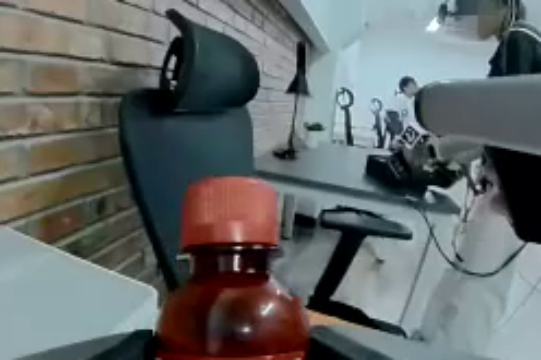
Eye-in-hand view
Side to side, the width of the red cap is about 2 cm.
The length of the red cap is about 3 cm.
The depth at the bottle is 7 cm.
